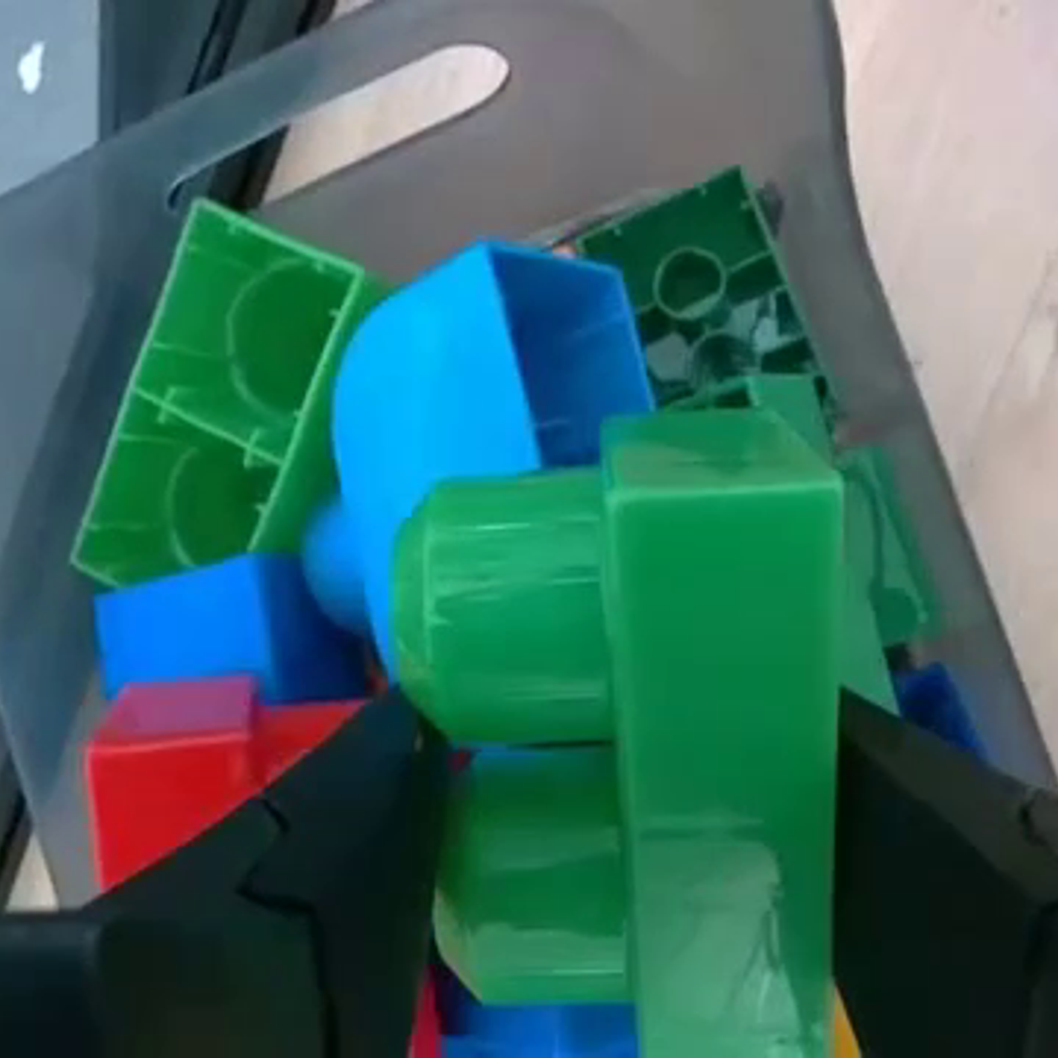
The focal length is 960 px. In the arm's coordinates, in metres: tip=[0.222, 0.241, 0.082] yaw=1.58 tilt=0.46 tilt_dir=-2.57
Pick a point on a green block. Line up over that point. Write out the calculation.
Green block: pixel (627, 677)
Where the gripper would land: (601, 704)
Gap right in the picture ≈ 0.007 m
Gap up in the picture ≈ 0.006 m
Picture right, in the arm's axes = (cos(yaw), sin(yaw)) = (cos(1.58), sin(1.58)) = (-0.009, 1.000)
Picture up, in the arm's axes = (-sin(yaw), cos(yaw)) = (-1.000, -0.009)
Move = gap right * picture right + gap up * picture up = 0.007 * (-0.009, 1.000) + 0.006 * (-1.000, -0.009) = (-0.006, 0.007) m
Goal = tip + move = (0.222, 0.241) + (-0.006, 0.007) = (0.216, 0.248) m
Length of the move = sqrt((-0.006)^2 + 0.007^2) = 0.009 m
Lined up to begin with (within 0.02 m)? 0.009 < 0.02, so yes
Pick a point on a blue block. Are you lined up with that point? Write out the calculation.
Blue block: pixel (506, 351)
Where the gripper would land: (601, 704)
Gap right in the picture ≈ -0.013 m
Gap up in the picture ≈ 0.043 m
Picture right, in the arm's axes = (cos(yaw), sin(yaw)) = (cos(1.58), sin(1.58)) = (-0.009, 1.000)
Picture up, in the arm's axes = (-sin(yaw), cos(yaw)) = (-1.000, -0.009)
Move = gap right * picture right + gap up * picture up = -0.013 * (-0.009, 1.000) + 0.043 * (-1.000, -0.009) = (-0.043, -0.013) m
Goal = tip + move = (0.222, 0.241) + (-0.043, -0.013) = (0.179, 0.228) m
Length of the move = sqrt((-0.043)^2 + (-0.013)^2) = 0.045 m
Lined up (within 0.02 m)? 0.045 >= 0.02, so no
